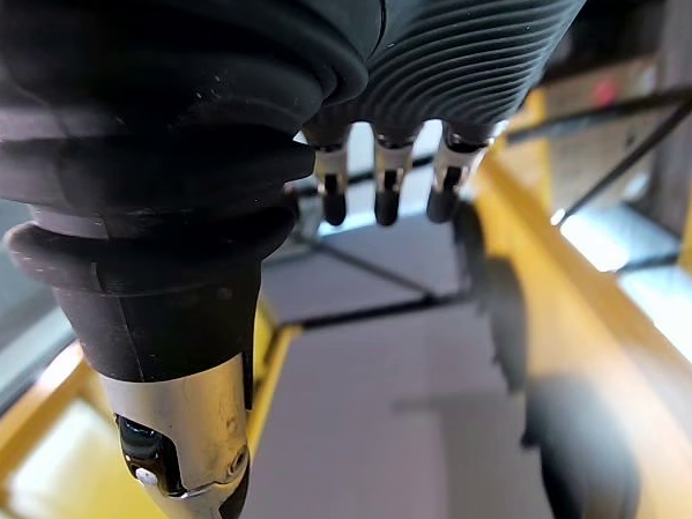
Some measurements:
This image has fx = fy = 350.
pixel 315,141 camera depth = 5.0 inches
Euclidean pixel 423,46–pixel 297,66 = 1.4 inches
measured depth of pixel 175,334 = 2.5 inches
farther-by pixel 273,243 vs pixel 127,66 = 0.9 inches
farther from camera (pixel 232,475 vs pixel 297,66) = pixel 232,475
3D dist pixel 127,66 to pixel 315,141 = 3.4 inches
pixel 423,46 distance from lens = 3.2 inches
